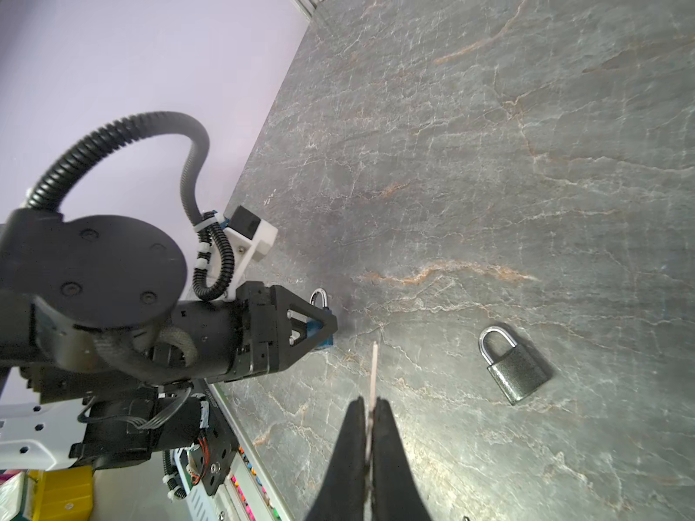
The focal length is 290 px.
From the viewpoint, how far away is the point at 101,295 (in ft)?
0.451

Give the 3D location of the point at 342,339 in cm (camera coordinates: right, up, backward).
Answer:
(-0.3, -8.3, -33.4)

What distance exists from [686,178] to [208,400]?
569 mm

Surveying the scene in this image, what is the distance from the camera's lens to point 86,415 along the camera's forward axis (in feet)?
1.120

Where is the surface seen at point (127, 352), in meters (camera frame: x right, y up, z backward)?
(-0.100, -0.039, -0.143)

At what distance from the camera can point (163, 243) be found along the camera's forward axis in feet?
0.539

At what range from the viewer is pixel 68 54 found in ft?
1.591

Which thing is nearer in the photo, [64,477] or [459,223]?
[459,223]

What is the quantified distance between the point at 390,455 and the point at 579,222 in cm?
23.2

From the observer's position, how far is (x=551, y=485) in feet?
0.613

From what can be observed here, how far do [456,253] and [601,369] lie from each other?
5.17 inches

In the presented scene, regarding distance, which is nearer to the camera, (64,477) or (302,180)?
(302,180)

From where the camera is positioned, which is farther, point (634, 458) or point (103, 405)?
point (103, 405)

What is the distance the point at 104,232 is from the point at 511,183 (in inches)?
11.50

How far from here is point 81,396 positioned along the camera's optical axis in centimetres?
18.7

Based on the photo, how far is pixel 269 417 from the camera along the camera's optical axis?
37.7 cm

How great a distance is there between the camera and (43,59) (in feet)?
1.545
